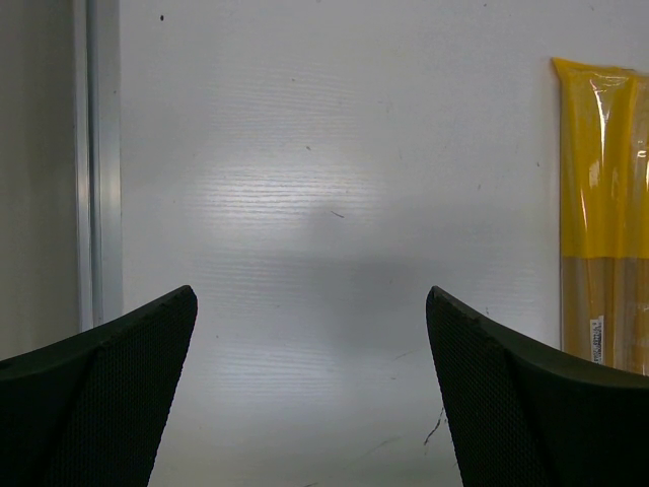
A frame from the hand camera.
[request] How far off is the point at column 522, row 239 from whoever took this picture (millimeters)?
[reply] 322 millimeters
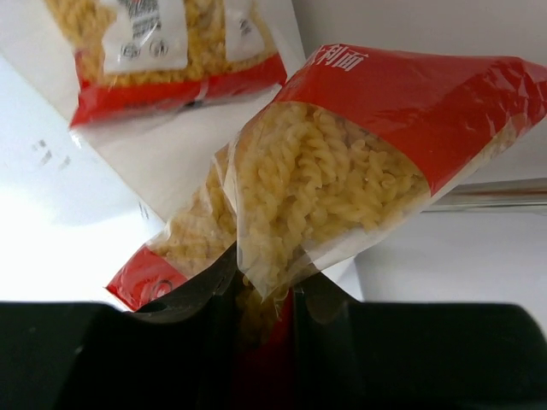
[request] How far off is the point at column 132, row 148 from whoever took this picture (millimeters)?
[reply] 246 millimeters
